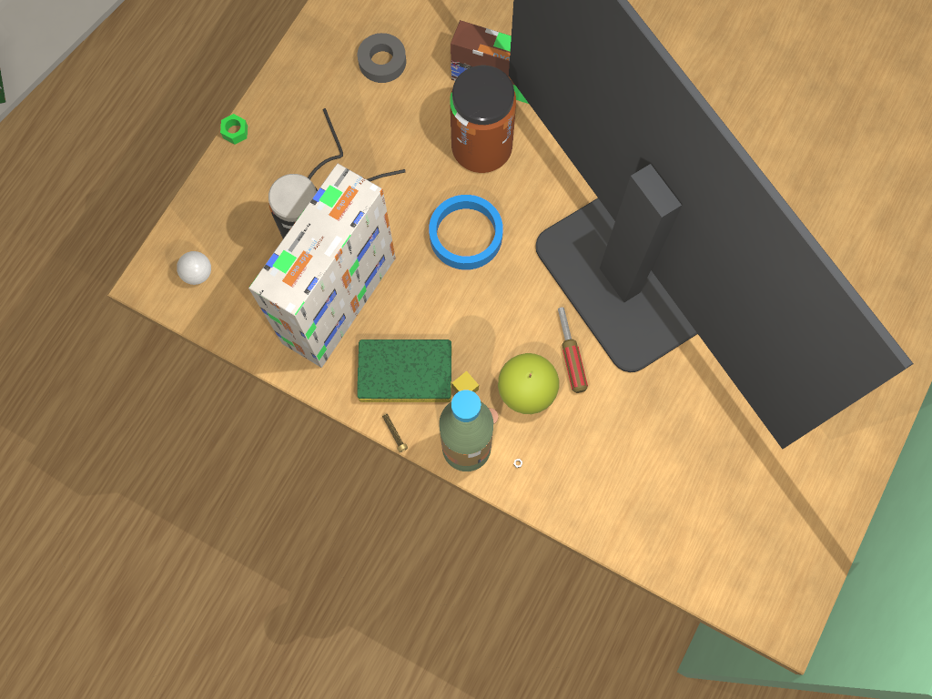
estimated depth of pixel (583, 215) (meters) = 1.36
the bolt seen at (395, 434) distance from viewpoint (meters) = 1.28
which nearer pixel (130, 242) or pixel (526, 485) = pixel (526, 485)
the sponge seen at (404, 370) camera distance (meters) = 1.28
